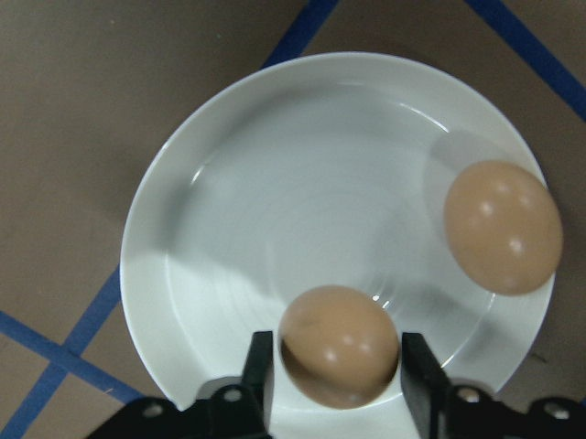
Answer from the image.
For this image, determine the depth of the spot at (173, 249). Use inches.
The camera is 7.4 in from the spot at (173, 249).
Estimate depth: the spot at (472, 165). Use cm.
Approximately 18.1 cm.
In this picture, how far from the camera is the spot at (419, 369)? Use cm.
12.5 cm or so.
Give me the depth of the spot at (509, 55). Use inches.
The camera is 7.1 in from the spot at (509, 55).
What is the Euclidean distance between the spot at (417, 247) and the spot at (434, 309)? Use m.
Around 0.033 m.
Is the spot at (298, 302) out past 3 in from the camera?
Yes.
